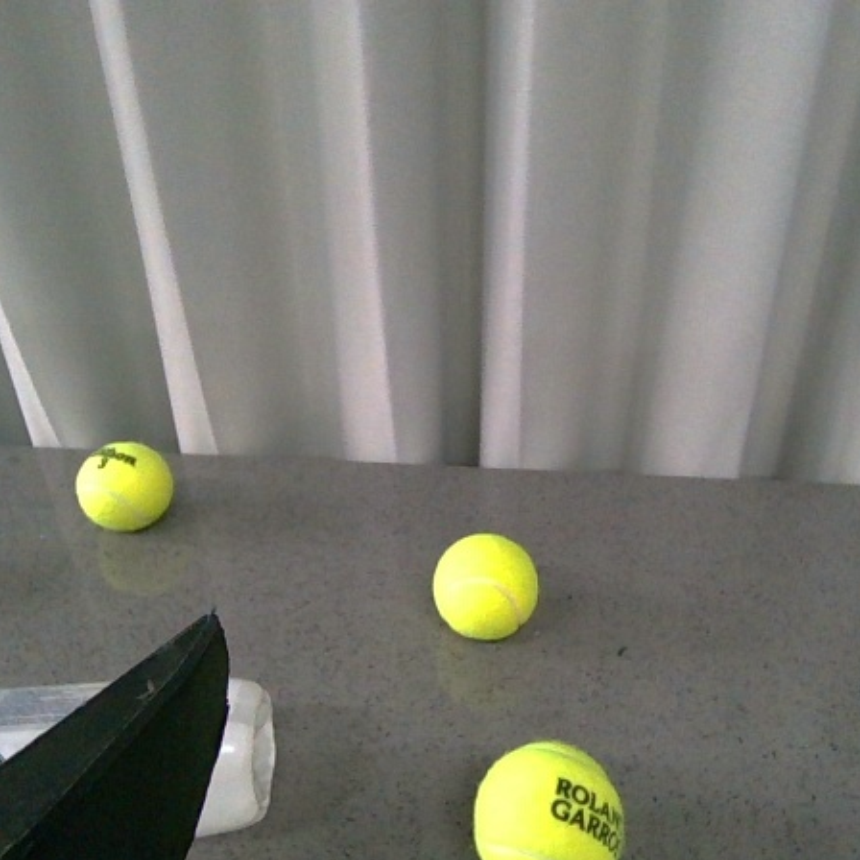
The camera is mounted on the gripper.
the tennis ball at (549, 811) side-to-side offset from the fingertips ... Right 0.025 m
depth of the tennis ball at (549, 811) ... 0.323 m
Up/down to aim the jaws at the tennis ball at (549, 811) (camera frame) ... Down
